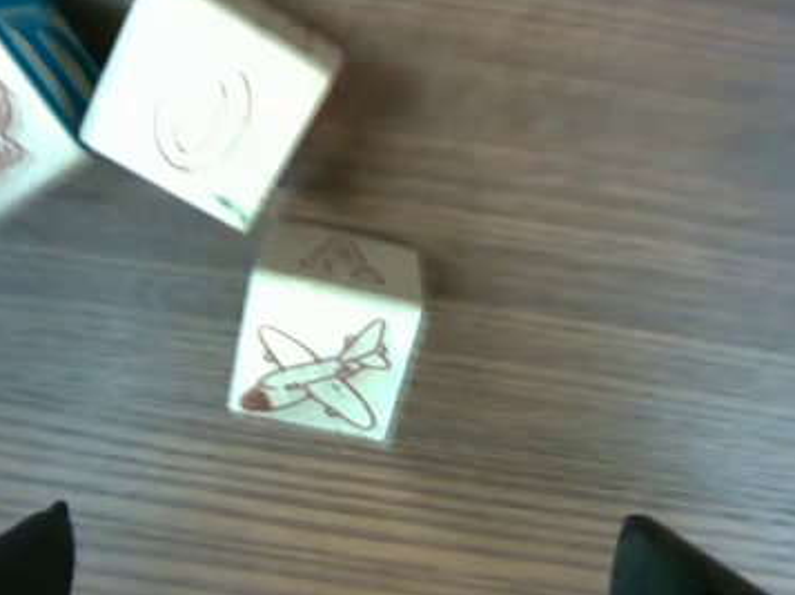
> Edge to edge, how wide is the airplane cube at pixel (332,319) in mm?
30 millimetres
> What is the depth value of the airplane cube at pixel (332,319) in mm?
123 millimetres
